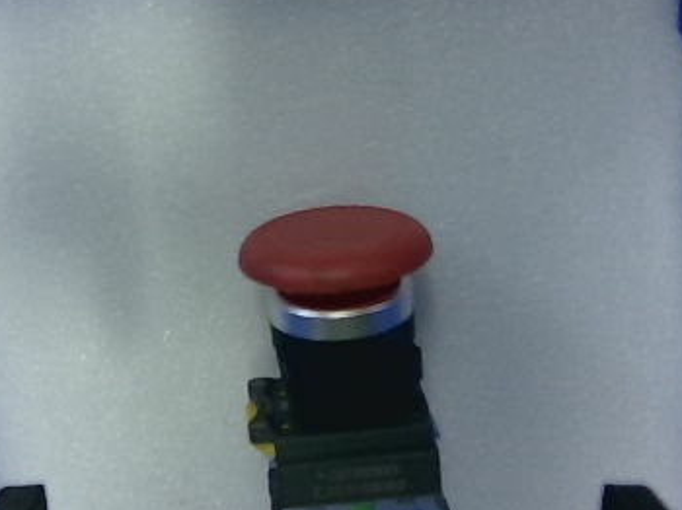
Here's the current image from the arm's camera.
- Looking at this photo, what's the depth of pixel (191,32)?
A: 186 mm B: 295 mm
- A
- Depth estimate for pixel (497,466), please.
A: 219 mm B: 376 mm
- A
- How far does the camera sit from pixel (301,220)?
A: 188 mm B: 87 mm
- A
